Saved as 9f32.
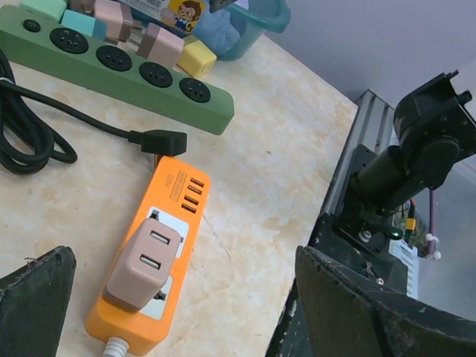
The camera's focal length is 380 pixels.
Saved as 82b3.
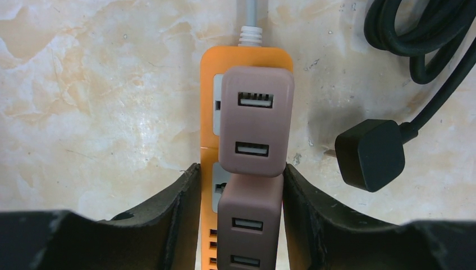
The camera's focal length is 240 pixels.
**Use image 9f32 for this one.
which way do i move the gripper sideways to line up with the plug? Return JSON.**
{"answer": "left"}

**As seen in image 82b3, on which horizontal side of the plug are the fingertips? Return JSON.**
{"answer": "left"}

